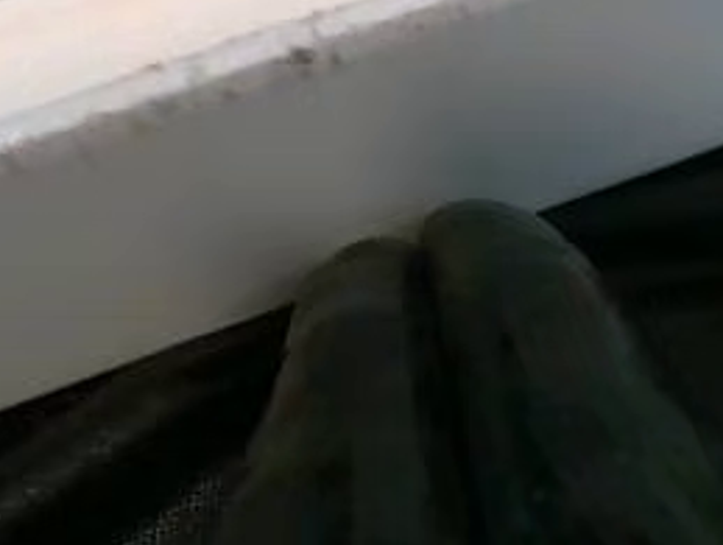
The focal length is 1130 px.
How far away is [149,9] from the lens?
0.486 ft

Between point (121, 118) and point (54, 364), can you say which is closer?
point (121, 118)

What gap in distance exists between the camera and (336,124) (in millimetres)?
78

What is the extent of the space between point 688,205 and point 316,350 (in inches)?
1.88

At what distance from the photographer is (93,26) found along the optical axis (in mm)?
147

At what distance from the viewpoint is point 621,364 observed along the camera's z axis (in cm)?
6.8

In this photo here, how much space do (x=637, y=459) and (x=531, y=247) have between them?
0.019 metres

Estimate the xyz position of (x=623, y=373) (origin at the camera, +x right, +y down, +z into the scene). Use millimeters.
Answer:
(15, 6, 68)

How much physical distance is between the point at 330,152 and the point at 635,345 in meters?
0.025

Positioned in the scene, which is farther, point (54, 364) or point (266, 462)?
point (54, 364)

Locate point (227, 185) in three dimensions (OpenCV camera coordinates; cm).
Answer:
(-0.9, -0.6, 7.9)

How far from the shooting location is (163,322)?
0.094m

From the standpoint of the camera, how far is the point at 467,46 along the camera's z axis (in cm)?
7.6

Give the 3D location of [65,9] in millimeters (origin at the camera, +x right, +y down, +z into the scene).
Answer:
(-39, -35, 148)

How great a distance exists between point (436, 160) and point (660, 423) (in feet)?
0.099

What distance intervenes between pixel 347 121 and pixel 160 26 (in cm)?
7.6

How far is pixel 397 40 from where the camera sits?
2.85 inches

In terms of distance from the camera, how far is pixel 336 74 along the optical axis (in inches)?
2.87

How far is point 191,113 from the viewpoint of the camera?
70mm

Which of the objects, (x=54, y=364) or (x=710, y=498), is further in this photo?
(x=54, y=364)
